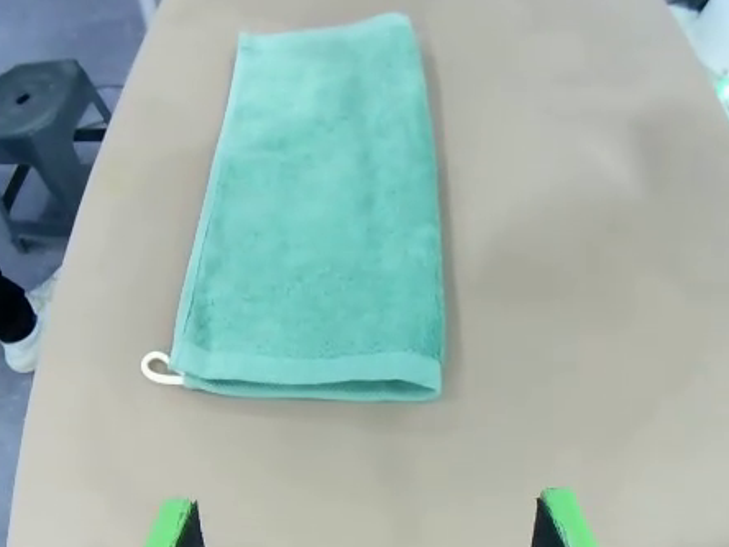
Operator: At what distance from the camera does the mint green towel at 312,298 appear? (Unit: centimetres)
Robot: The depth is 38.7 centimetres.
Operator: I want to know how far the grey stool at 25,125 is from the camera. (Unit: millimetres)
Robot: 1099 millimetres from the camera.
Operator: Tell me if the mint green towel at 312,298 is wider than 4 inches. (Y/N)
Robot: Y
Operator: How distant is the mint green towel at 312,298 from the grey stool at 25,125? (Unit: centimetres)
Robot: Looks like 110.8 centimetres.
